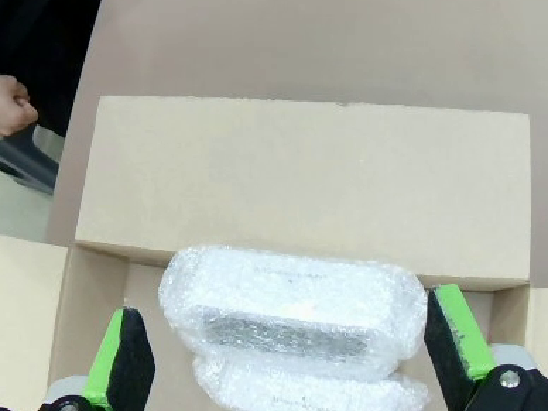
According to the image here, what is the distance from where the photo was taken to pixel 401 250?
343 mm

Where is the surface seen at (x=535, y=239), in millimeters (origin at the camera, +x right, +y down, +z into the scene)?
(244, 35, 434)

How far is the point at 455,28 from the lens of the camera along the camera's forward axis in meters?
0.48

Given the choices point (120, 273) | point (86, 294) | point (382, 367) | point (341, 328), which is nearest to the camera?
point (341, 328)

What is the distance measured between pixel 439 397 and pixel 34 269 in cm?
36.3

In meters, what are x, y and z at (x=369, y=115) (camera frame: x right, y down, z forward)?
(0.069, -0.065, 0.361)

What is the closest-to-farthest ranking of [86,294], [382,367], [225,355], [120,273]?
[382,367]
[225,355]
[86,294]
[120,273]

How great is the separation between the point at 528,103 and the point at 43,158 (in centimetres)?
113.3

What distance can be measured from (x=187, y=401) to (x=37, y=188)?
134.9 cm

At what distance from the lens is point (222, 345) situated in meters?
0.35

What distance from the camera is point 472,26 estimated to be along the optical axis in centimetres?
47.9

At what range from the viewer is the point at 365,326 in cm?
30.8

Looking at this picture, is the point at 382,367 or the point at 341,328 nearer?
the point at 341,328

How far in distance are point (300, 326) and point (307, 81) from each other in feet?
0.88

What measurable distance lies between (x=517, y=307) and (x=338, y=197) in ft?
0.54

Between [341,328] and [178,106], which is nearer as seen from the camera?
[341,328]

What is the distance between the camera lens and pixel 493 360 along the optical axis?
0.339 feet

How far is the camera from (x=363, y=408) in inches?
13.80

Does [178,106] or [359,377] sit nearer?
[359,377]

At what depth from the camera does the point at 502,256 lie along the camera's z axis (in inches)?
13.06

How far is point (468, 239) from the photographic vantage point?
33.7cm

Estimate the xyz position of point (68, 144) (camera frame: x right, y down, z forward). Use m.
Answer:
(-0.224, -0.064, 0.524)

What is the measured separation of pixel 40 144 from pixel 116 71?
0.78 metres
